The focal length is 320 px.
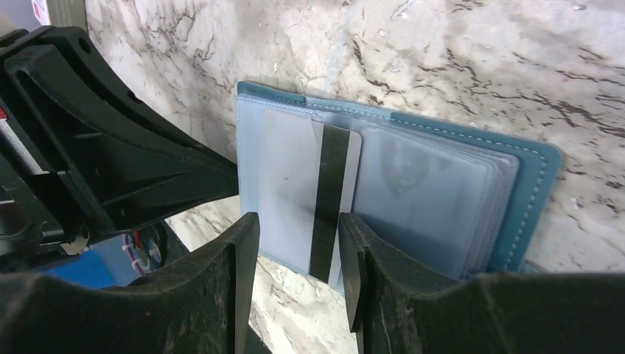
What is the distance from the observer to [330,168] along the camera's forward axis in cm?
14.5

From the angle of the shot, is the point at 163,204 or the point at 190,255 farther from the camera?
the point at 163,204

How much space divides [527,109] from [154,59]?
26.8 cm

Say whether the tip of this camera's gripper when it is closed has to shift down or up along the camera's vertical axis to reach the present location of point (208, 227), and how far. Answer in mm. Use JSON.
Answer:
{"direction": "down", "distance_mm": 24}

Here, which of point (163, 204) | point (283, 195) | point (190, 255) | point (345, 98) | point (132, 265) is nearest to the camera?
point (190, 255)

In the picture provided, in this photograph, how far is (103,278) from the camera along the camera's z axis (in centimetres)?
68.3

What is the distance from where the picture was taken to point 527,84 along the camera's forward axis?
96mm

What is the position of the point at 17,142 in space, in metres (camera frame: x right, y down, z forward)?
(-0.127, -0.016, 0.135)

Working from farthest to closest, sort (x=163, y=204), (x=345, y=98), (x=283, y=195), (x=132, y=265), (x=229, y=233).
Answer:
(x=132, y=265)
(x=163, y=204)
(x=283, y=195)
(x=345, y=98)
(x=229, y=233)

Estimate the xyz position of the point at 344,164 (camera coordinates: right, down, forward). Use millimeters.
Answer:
(13, -6, 140)

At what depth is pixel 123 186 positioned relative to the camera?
177 mm

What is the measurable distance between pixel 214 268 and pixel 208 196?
12.3 cm

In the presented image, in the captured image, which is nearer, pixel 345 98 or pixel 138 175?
pixel 345 98

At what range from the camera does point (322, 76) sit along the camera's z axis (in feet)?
0.485

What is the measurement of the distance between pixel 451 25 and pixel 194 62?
175 millimetres

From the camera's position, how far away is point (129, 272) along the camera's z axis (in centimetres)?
55.7

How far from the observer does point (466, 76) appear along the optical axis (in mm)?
106

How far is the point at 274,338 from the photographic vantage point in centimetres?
25.3

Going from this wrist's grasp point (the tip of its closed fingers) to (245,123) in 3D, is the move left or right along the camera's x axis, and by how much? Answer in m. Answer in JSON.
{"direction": "left", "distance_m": 0.030}

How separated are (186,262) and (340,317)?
12.8cm

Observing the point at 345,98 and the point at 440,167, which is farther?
the point at 345,98

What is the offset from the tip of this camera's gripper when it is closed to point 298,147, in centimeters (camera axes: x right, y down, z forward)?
(-0.1, -3.4, 0.4)

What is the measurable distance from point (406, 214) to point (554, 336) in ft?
0.317

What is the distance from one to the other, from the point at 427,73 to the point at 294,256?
116mm

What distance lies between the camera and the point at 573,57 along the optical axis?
87 mm

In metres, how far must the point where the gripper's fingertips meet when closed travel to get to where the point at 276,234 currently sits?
0.038

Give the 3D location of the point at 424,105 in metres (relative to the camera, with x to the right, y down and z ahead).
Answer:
(0.041, -0.028, 0.119)
